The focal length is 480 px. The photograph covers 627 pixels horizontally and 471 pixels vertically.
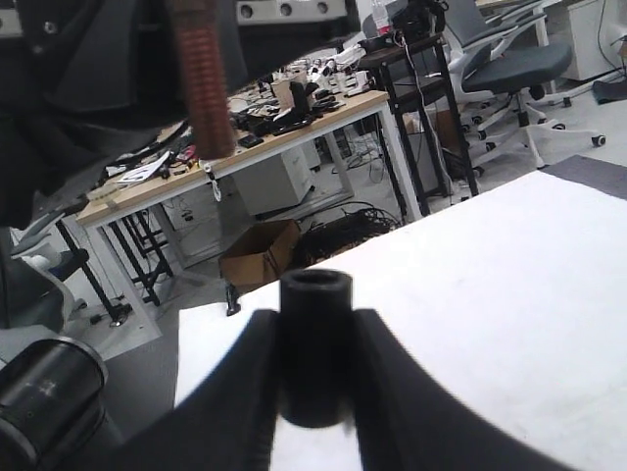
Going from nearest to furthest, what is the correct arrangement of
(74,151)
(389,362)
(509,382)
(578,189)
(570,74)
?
(389,362) → (74,151) → (509,382) → (578,189) → (570,74)

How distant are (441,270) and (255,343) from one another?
0.535 meters

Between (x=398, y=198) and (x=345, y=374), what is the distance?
7.913ft

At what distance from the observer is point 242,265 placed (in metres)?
2.103

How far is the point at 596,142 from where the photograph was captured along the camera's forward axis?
243.1 centimetres

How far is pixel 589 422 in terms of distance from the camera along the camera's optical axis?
353 mm

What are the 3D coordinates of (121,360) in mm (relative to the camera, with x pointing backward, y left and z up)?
(-685, 273, -208)

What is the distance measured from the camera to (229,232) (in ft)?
10.608

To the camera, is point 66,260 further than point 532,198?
Yes

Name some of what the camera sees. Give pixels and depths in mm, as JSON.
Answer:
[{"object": "short black sleeve", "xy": [315, 343], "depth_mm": 106}]

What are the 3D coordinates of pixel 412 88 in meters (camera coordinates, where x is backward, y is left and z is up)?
(-2.086, -0.425, 0.540)

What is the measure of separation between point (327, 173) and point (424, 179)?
46.83 inches

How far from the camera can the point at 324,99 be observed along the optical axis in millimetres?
1953

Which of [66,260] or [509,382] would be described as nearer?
[509,382]

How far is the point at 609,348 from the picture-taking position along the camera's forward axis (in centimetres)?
40.6

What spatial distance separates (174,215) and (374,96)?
2.366 metres

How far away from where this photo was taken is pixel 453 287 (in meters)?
0.562

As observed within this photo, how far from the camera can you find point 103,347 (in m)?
2.345
